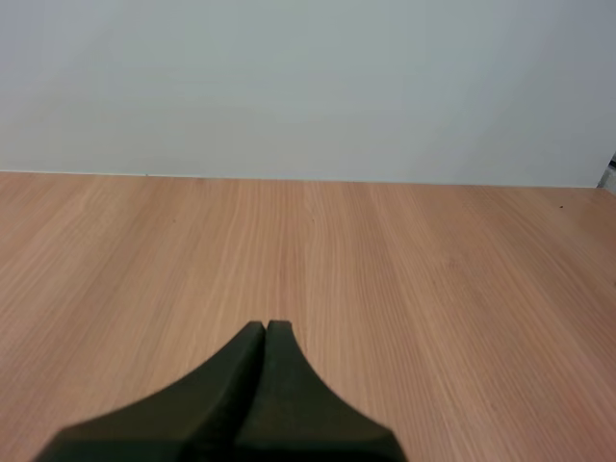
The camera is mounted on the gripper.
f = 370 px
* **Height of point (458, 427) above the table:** 0.000 m
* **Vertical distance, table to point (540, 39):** 0.177 m
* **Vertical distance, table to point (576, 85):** 0.132 m
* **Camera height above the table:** 0.223 m
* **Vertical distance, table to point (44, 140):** 0.042 m
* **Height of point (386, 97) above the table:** 0.109 m
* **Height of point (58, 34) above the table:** 0.159 m
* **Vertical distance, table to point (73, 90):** 0.103 m
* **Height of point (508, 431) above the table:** 0.000 m
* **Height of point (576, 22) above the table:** 0.193 m
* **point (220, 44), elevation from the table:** 0.156 m
